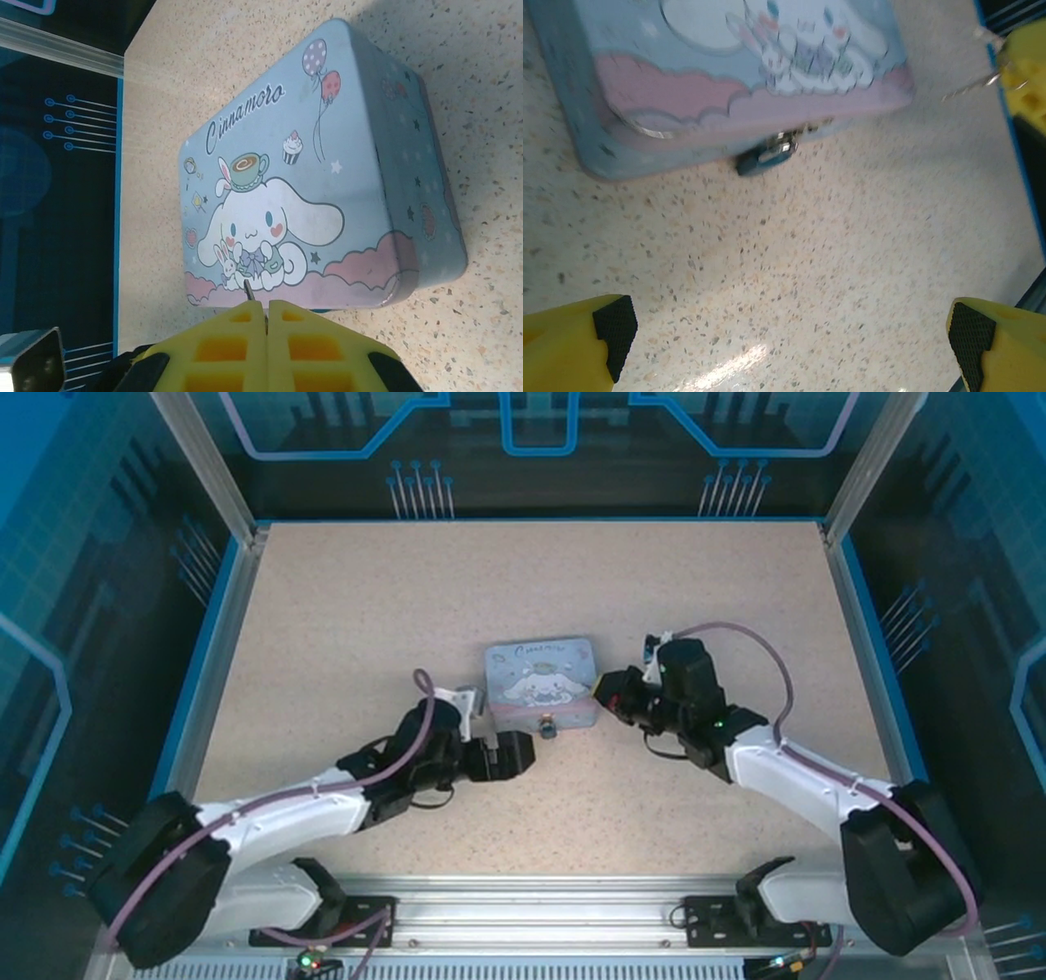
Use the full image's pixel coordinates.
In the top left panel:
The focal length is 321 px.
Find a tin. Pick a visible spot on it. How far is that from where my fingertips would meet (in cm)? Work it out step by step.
Where the fingertips would meet: at (267, 318), depth: about 9.3 cm
Tin: at (327, 163), depth: about 14.2 cm
Ahead = object depth - fingertip depth = 14.2 - 9.3 = 4.9 cm
Right of the fingertips: about 2.7 cm
Down from the fingertips: about -5.0 cm
Total distance = sqrt(ahead^2 + right^2 + down^2) = sqrt(4.9^2 + 2.7^2 + (-5.0)^2) = 7.5 cm
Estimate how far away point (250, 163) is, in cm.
18.7
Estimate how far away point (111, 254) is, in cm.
71.9
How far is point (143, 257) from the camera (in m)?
0.540
